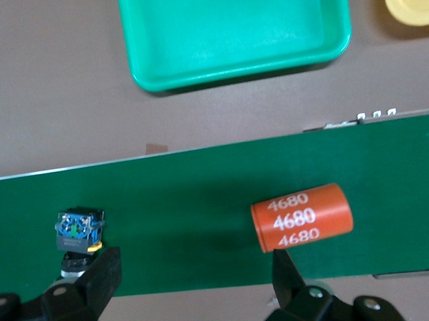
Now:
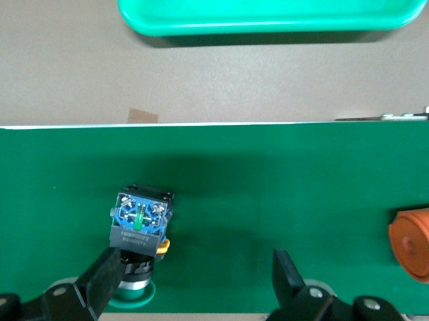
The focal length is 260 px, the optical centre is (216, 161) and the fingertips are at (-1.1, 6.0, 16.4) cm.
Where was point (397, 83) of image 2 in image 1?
[344, 97]
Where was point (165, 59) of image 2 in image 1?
[168, 105]
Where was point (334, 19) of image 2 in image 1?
[284, 60]
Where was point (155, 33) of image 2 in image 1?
[157, 88]
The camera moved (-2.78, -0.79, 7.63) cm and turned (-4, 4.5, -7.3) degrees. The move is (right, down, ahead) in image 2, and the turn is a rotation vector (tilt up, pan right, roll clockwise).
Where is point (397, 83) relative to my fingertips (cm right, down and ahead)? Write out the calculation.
Match in image 1: (344, 97)
Lens distortion: small
Corrected for the turn = (344, 97) rotated by (4, -4.5, 7.3) degrees = (329, 95)
Parallax in x = 329 - 397 = -68 px
Pixels from centre = 329 - 216 = 113 px
Depth = (focal length · move right - pixels from centre · move ahead) / parallax = (260 · (-2.78) - 113 · 7.63) / (-68) = (-722.8 - 862.19) / (-68) = -1584.99 / (-68) = 23.3 cm
Right of the camera ≈ 16.4 cm
Down from the camera ≈ -7.1 cm
Offset = (right, down, depth) - fingertips = (16.4, -7.1, 23.3) - (-1.1, 6.0, 16.4) = (17.5, -13.1, 6.9) cm
Between the fingers? no
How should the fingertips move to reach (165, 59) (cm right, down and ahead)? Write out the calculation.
Match in image 1: (168, 105)
Lens distortion: small
Corrected for the turn = (168, 105) rotated by (4, -4.5, 7.3) degrees = (154, 77)
Parallax in y = 77 - 59 = 18 px
Pixels from centre = 77 - 161 = -84 px
Depth = (focal length · move down - pixels from centre · move ahead) / parallax = (260 · (-0.79) - (-84) · 7.63) / 18 = (-205.4 - (-640.92)) / 18 = 435.52 / 18 = 24.2 cm
Right of the camera = (x - centre x) · depth / focal length = (165 - 216) · 24.2 / 260 = -4.7 cm
Down from the camera = (y - centre y) · depth / focal length = (59 - 161) · 24.2 / 260 = -9.5 cm
Offset = (right, down, depth) - fingertips = (-4.7, -9.5, 24.2) - (-1.1, 6.0, 16.4) = (-3.6, -15.5, 7.8) cm
Between the fingers? no
